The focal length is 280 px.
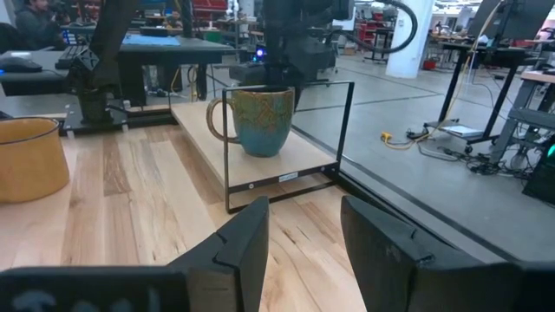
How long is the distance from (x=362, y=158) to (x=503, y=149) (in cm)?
132.4

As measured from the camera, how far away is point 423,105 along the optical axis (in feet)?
14.493

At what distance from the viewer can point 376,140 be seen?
3.073 m

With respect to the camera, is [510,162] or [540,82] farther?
[510,162]

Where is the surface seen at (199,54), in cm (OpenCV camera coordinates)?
(-30.7, -40.5, 109.9)

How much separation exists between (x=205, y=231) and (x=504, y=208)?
242.2 cm

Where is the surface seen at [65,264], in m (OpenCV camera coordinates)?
(-0.239, 0.120, 0.312)

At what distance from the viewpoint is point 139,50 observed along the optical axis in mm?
954

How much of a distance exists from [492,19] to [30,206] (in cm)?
339.5

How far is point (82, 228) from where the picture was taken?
1.200 ft

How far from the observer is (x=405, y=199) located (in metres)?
2.061

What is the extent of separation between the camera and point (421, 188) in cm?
222.2

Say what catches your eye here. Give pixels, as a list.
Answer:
- shelf [205, 132]

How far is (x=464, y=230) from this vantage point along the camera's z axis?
1773 mm

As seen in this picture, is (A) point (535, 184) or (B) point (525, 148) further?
(B) point (525, 148)

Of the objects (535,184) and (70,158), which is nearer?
(70,158)

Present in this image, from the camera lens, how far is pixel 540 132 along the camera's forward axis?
2.468 meters

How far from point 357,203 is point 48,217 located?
1.467ft
